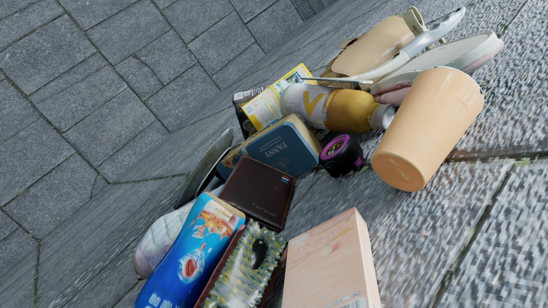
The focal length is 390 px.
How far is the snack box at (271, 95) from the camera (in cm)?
72.4
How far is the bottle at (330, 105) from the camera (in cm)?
60.8
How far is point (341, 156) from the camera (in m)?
0.512
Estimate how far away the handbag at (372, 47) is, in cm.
73.6
